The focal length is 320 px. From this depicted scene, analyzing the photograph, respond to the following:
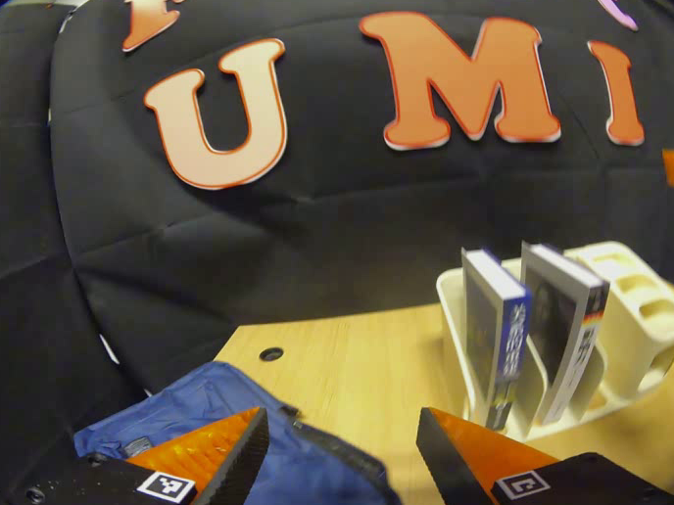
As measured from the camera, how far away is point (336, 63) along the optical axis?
1.639 ft

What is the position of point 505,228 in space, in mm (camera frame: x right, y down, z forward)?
(372, -63, 623)

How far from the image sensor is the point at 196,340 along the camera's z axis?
77.0cm

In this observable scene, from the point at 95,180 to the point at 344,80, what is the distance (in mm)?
627

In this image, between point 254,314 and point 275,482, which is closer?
point 275,482

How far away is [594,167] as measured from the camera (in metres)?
0.536

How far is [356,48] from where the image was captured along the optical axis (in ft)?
1.585

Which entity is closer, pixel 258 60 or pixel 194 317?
pixel 258 60

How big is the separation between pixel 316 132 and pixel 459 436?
1.908 feet

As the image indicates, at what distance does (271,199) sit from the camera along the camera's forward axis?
62.6cm

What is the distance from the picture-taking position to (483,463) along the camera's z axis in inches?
3.08

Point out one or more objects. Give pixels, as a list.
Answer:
- white bookshelf (642, 319)

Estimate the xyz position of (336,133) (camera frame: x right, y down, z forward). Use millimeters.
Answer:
(-1, -257, 557)

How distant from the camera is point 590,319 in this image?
0.254 metres

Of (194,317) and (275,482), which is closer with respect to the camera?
(275,482)

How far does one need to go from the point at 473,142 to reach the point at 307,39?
0.400m

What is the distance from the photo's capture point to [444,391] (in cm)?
45.9

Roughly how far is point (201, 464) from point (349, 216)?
0.587 metres
